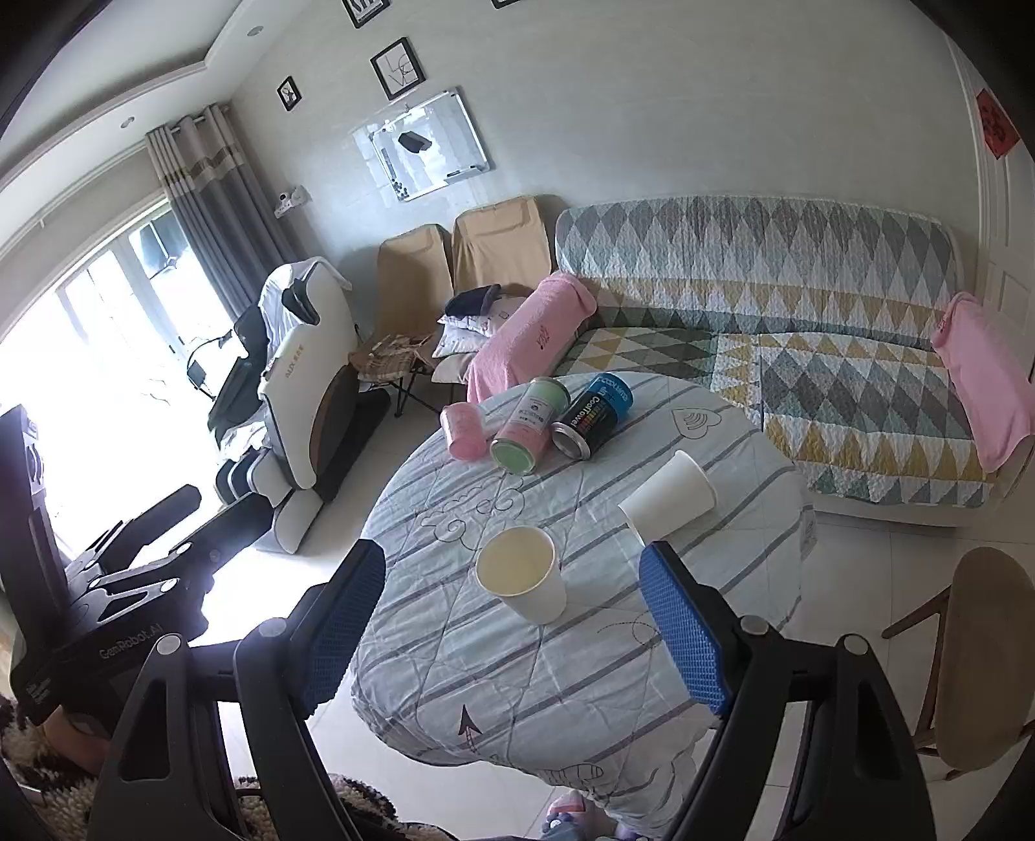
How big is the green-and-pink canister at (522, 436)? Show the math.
Physical size ≈ 15.1 cm
Edges: (505, 469), (554, 378)
Apparent size = sqrt((554 - 505)^2 + (469 - 378)^2) = 103 px
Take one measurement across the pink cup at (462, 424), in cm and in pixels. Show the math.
Physical size ≈ 8.9 cm
Edges: (458, 402), (469, 460)
Apparent size = sqrt((469 - 458)^2 + (460 - 402)^2) = 59 px
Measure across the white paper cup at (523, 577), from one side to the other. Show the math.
Physical size ≈ 7.0 cm
Edges: (505, 604), (551, 539)
Apparent size = sqrt((551 - 505)^2 + (604 - 539)^2) = 80 px
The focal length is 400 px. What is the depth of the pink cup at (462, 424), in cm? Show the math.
Depth = focal length * physical size / apparent size = 400 * 8.9 / 59 = 60.3 cm
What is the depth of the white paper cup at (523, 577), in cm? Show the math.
Depth = focal length * physical size / apparent size = 400 * 7.0 / 80 = 35.0 cm
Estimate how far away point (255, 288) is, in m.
2.161
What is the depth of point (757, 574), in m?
0.324
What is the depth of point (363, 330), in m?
2.606
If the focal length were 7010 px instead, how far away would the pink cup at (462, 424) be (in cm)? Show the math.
Depth = focal length * physical size / apparent size = 7010 * 8.9 / 59 = 1057.4 cm
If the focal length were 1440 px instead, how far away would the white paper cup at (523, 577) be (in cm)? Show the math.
Depth = focal length * physical size / apparent size = 1440 * 7.0 / 80 = 126.0 cm
